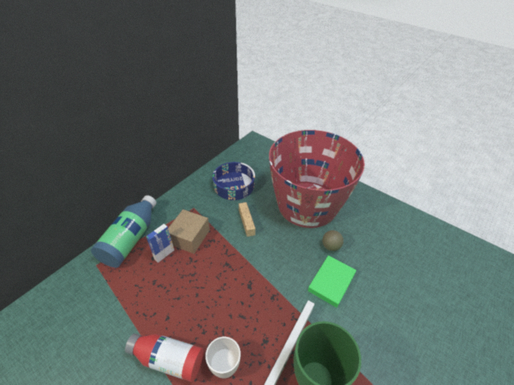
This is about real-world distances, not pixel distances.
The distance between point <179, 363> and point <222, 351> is 0.08 m.
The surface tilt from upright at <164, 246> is 0 deg.
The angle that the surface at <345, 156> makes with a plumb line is 9 deg.
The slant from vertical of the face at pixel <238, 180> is 90 deg.
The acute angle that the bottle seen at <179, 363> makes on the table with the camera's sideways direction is 16 deg.
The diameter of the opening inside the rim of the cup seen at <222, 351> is 0.05 m.
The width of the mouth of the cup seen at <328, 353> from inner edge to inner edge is 0.08 m.
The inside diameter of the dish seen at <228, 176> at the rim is 0.09 m.
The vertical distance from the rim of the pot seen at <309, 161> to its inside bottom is 0.14 m.
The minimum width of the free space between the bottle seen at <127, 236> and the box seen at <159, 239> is 0.04 m.
